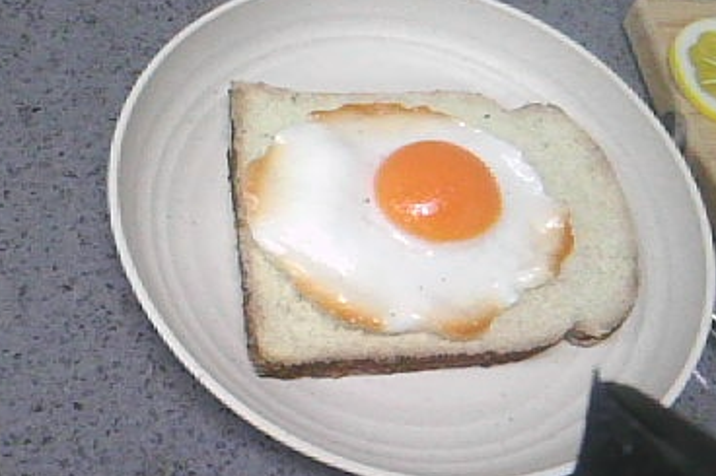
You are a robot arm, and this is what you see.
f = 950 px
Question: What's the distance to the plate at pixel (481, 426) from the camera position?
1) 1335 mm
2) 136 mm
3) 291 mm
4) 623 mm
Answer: 3

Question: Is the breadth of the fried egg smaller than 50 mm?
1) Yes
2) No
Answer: 2

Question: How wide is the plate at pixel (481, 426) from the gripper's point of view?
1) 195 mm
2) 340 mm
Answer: 1

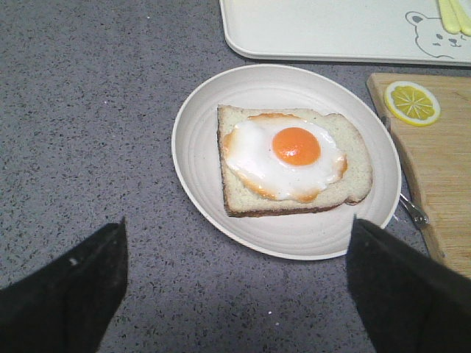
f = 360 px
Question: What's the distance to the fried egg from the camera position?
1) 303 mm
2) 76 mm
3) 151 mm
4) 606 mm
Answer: 1

